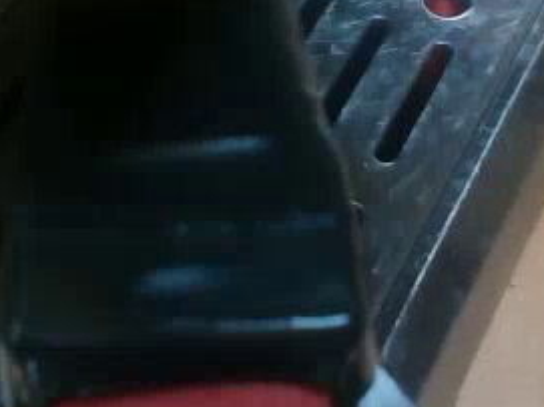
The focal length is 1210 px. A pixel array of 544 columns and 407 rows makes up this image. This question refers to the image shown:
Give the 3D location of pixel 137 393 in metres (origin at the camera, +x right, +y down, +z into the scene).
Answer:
(-0.009, 0.013, 0.081)

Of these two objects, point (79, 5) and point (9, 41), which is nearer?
point (79, 5)

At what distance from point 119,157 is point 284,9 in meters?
0.019

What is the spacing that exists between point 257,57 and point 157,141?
11 millimetres

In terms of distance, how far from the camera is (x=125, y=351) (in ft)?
0.262

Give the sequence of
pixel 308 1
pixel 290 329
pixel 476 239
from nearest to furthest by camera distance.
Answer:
1. pixel 290 329
2. pixel 476 239
3. pixel 308 1

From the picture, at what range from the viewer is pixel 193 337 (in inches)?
3.18

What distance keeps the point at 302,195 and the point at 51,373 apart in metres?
0.022

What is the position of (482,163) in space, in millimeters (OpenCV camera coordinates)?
(44, -9, 266)

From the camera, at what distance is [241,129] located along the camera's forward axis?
90mm

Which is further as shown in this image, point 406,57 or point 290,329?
point 406,57

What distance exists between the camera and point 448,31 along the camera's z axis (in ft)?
0.928

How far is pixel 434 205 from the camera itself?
0.259 metres

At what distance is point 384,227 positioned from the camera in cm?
25.4

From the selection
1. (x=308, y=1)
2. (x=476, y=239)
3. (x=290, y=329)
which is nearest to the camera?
(x=290, y=329)

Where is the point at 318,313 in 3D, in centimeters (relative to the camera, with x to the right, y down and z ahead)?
(0.3, 0.7, 8.3)

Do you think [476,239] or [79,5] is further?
[476,239]

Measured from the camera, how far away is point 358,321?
0.084m

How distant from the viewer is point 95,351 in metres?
0.079

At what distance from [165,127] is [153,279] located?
1.3 cm

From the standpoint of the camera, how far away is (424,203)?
0.848 feet
